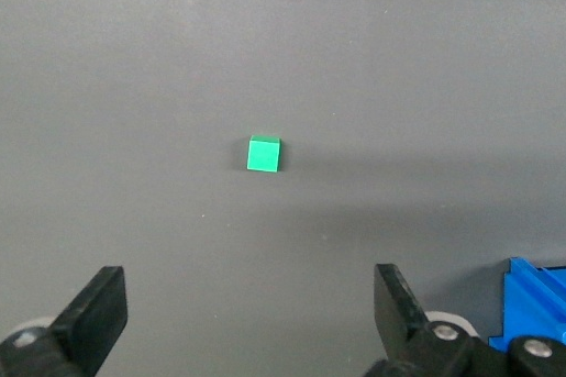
Prompt: Please estimate the fingertips' distance from the green cube.
A: 339 mm
B: 153 mm
C: 103 mm
D: 228 mm
Response: A

